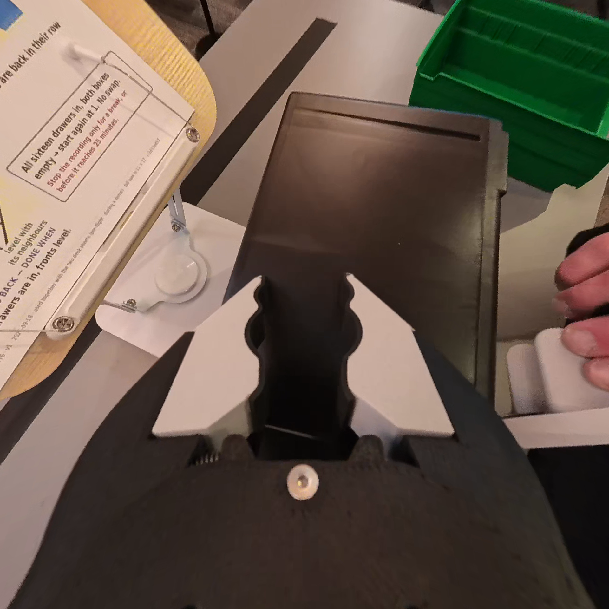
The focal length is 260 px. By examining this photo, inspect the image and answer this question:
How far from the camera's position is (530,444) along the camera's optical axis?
13.6 centimetres

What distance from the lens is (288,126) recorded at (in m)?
0.185

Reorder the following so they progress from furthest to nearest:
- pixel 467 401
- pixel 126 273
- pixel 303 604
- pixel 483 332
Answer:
1. pixel 126 273
2. pixel 483 332
3. pixel 467 401
4. pixel 303 604

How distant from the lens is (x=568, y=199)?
413 mm

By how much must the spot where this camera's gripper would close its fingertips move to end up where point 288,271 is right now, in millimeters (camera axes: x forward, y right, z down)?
(3, -10, -5)

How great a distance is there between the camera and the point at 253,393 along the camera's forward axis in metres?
0.071

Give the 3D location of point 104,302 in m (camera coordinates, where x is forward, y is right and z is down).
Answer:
(0.266, -0.208, -0.002)

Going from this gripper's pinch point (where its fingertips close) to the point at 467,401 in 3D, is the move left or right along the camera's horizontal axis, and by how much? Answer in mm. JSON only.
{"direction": "right", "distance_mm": 43}

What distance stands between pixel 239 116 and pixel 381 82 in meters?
0.275

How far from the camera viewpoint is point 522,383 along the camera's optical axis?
175 mm

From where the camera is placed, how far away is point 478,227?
16.1cm

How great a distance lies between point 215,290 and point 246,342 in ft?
1.020

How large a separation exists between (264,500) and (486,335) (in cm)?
14.7

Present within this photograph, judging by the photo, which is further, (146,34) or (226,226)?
(226,226)

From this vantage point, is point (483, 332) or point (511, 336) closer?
point (483, 332)

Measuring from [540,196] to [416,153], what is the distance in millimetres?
396

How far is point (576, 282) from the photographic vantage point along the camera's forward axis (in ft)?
0.550

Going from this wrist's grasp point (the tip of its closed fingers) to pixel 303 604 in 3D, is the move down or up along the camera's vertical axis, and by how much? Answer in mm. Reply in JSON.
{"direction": "down", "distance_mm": 58}

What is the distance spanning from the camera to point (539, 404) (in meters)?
0.165

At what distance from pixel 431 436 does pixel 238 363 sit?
5.6 cm

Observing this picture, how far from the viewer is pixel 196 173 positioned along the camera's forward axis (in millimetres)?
435

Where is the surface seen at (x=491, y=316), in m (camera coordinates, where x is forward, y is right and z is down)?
(0.146, 0.107, 0.007)

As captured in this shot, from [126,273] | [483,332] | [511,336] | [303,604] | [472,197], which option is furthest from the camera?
[126,273]

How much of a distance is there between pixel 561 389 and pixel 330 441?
129 mm

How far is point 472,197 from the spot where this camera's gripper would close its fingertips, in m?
0.123

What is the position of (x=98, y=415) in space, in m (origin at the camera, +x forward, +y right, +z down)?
(0.336, -0.270, 0.146)

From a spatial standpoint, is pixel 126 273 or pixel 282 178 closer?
pixel 282 178
